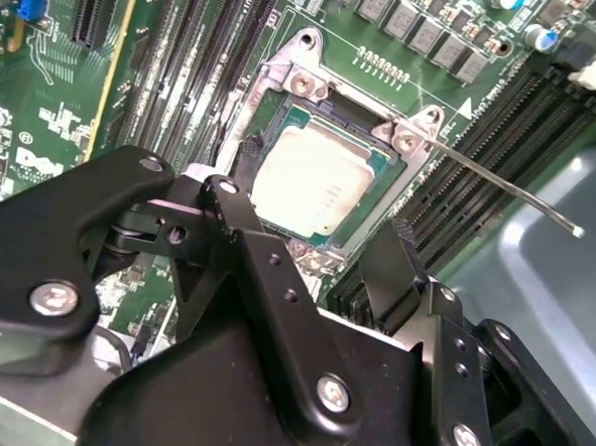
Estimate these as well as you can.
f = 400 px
what is distance between the spot at x=380, y=129 and the cpu at x=313, y=177
(in cm) Reply in plain English. Somewhere around 3.2cm.
Depth reading at the spot at x=317, y=313, in cm? Reply in plain English. Looks like 7.8cm.
Nearer to camera: the spot at x=296, y=366, or the spot at x=310, y=190? Reply in plain English. The spot at x=296, y=366.
Which is at less depth: the cpu at x=313, y=177 or the spot at x=537, y=372? Reply in plain English. The spot at x=537, y=372 is closest.
Less than 30cm from the camera: is that where the spot at x=380, y=129 is? Reply YES or NO. YES
